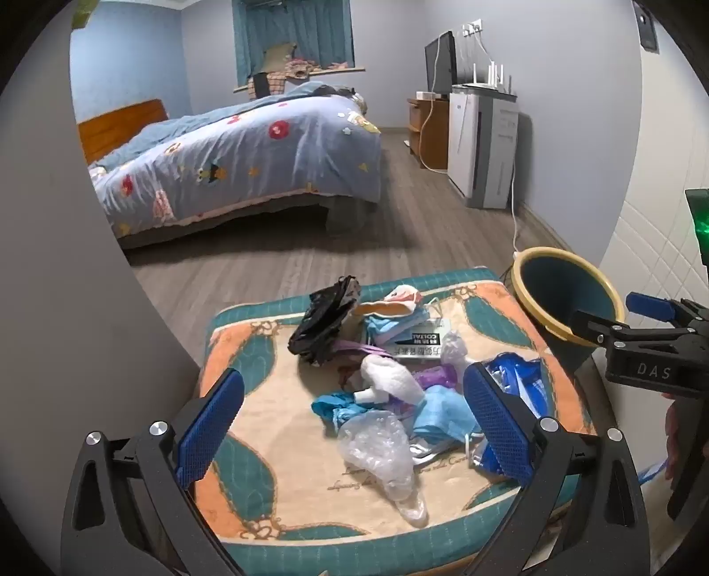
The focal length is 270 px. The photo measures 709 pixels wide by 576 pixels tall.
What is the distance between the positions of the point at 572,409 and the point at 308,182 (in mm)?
934

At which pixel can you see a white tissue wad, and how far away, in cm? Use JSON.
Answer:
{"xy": [390, 377], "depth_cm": 26.6}

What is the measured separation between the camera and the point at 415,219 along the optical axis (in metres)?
1.14

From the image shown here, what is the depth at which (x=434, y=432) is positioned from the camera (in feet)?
0.82

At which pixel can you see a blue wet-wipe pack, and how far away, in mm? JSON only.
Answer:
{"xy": [514, 381], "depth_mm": 263}

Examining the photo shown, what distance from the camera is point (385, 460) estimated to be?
22.4 centimetres

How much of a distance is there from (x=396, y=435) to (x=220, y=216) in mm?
1078

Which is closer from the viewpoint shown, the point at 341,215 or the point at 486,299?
the point at 486,299

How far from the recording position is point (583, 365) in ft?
1.73

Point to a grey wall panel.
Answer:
(58, 310)

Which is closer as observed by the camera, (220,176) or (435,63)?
(220,176)

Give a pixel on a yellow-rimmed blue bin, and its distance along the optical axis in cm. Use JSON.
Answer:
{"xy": [562, 297], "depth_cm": 50.3}

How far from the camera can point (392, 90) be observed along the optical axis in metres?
2.58

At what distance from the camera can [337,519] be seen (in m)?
0.21

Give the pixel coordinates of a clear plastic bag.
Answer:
[381, 457]

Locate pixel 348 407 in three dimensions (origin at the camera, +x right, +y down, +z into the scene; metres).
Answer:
(-0.008, 0.127, 0.284)

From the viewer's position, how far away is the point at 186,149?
33.60 inches

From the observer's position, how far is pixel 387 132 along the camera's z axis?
113.40 inches

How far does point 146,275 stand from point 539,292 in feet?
4.83

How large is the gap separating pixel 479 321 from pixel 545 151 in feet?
3.26

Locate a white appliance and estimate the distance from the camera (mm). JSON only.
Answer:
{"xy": [483, 146], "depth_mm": 1005}

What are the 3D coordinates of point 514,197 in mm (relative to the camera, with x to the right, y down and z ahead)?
(817, -490, 1175)

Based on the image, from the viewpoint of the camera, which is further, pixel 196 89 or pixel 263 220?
pixel 196 89
